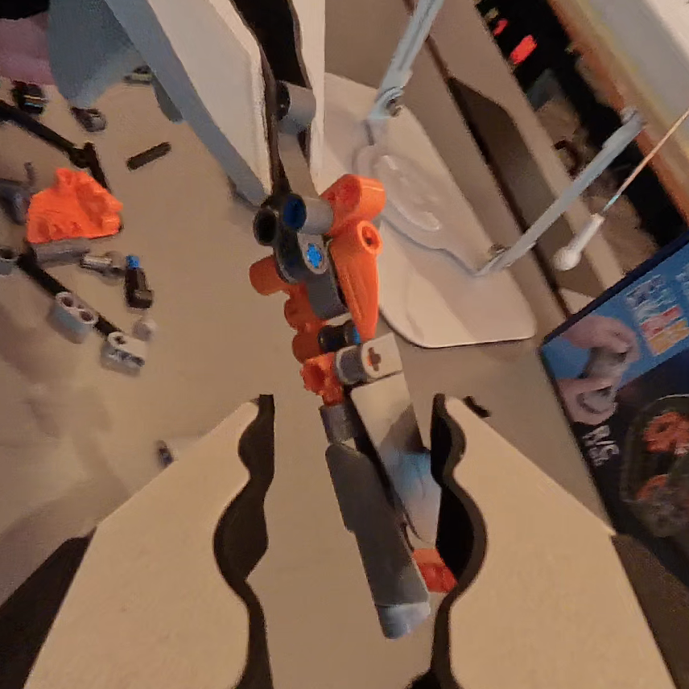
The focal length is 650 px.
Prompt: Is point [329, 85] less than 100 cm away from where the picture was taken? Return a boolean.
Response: True

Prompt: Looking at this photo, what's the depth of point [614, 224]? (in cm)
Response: 258.5 cm.

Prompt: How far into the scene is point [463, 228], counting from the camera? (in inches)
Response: 19.4 in.

